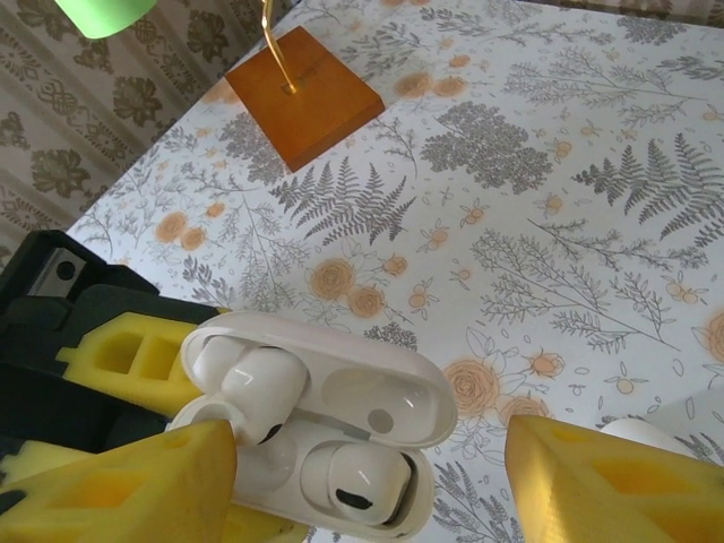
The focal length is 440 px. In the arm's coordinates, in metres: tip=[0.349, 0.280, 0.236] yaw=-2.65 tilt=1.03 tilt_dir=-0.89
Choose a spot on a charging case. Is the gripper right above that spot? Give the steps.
Charging case: at (379, 402)
Spot straight below the gripper: (387, 450)
Offset right in the image ≈ 0.000 m
Offset up in the image ≈ 0.009 m
Image right, in the arm's axes = (cos(yaw), sin(yaw)) = (cos(-2.65), sin(-2.65)) = (-0.882, -0.472)
Image up, in the arm's axes = (-sin(yaw), cos(yaw)) = (0.472, -0.882)
Move = offset right · image right + offset up · image up = 0.000 · (-0.882, -0.472) + 0.009 · (0.472, -0.882) = (0.004, -0.008) m
Goal = tip + move = (0.349, 0.280) + (0.004, -0.008) = (0.353, 0.272) m
Length of the move = √(0.004² + (-0.008)²) = 0.009 m
Lined up (within 0.02 m)? 0.009 < 0.02, so yes
